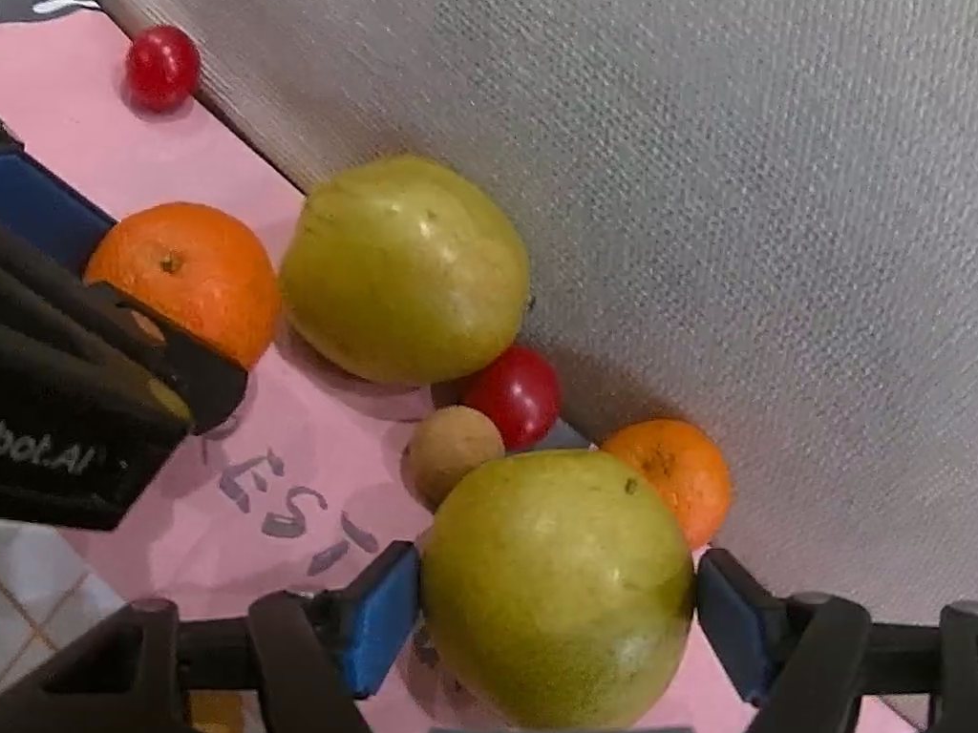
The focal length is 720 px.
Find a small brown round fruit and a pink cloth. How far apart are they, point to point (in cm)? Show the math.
Small brown round fruit: pixel (453, 440), depth ≈ 19.2 cm
Pink cloth: pixel (309, 453), depth ≈ 18.5 cm
Offset in the image plane ≈ 3.9 cm
Depth offset = 19.2 − 18.5 = 0.7 cm
Total distance = √(offset in the image plane² + depth offset²) = √(3.9² + 0.7²) = 4.0 cm
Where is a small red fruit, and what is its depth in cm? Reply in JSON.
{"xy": [160, 61], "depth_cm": 20.3}
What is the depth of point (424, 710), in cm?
16.6
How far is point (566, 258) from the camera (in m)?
0.21
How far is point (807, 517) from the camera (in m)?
0.23
